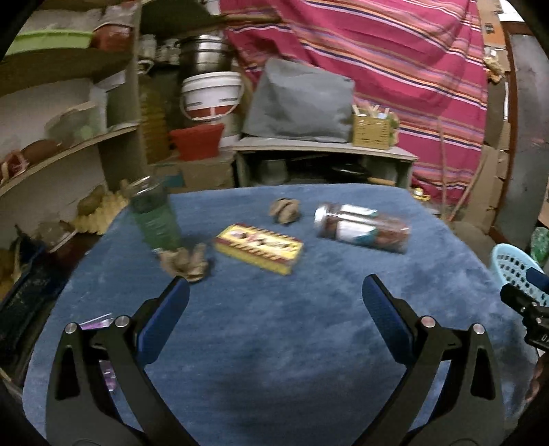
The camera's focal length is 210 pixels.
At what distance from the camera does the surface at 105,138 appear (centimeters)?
~45.6cm.

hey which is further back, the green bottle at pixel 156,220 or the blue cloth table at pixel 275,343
The green bottle.

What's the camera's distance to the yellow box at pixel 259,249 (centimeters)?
~28.4cm.

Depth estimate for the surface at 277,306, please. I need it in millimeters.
~225mm.

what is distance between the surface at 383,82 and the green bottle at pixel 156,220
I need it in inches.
~49.7in.

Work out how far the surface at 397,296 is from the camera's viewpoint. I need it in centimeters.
~21.9cm.

